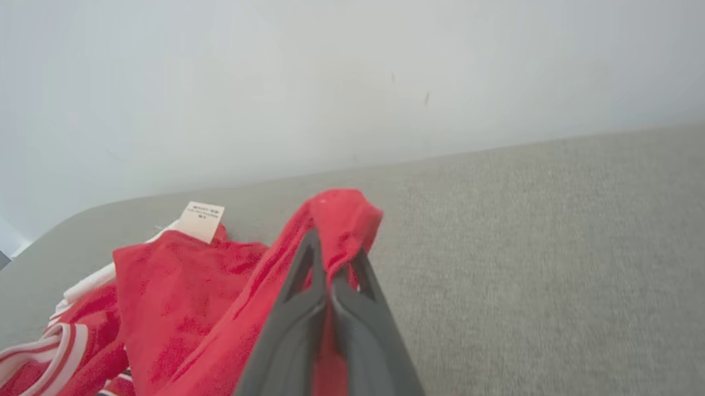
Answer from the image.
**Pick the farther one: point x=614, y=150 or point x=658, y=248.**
Point x=614, y=150.

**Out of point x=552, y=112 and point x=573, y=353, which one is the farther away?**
Point x=552, y=112.

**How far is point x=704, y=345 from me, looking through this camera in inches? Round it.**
6 in.

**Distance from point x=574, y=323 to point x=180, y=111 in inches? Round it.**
24 in.

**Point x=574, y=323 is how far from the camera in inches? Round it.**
8 in.

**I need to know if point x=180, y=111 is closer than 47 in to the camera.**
Yes.

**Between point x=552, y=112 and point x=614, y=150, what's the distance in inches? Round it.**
7 in.

